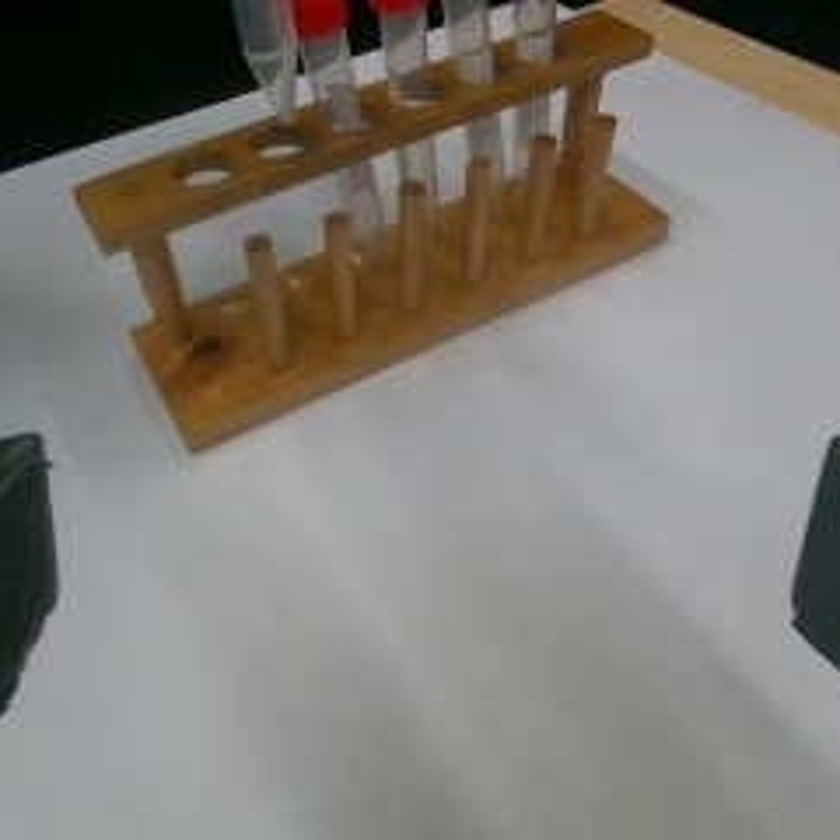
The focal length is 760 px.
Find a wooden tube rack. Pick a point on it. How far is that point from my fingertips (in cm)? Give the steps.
Where the fingertips would meet: pixel (405, 463), depth ≈ 11.2 cm
Wooden tube rack: pixel (257, 348), depth ≈ 30.9 cm
Forward = object depth − fingertip depth = 30.9 − 11.2 = 19.7 cm
Right of the fingertips ≈ -4.4 cm
Down from the fingertips ≈ -3.5 cm
Total distance = √(forward² + right² + down²) = √(19.7² + (-4.4)² + (-3.5)²) = 20.5 cm
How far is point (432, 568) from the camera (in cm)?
25.4
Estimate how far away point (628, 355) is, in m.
0.31
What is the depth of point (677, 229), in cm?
36.2
